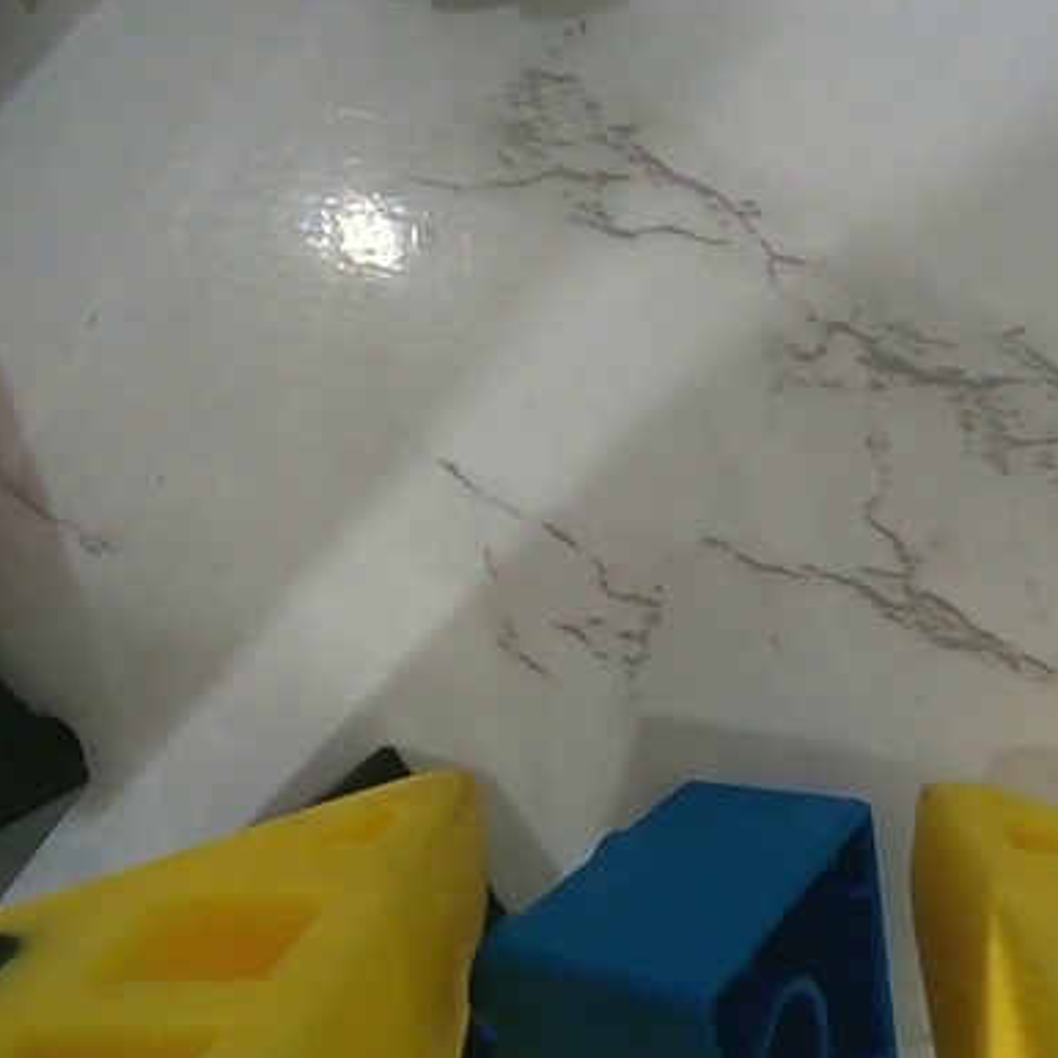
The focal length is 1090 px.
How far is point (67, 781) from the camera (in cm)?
11.3
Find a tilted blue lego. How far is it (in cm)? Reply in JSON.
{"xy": [682, 960], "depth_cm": 7.6}
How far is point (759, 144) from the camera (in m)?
0.099
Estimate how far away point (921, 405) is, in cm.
9.8
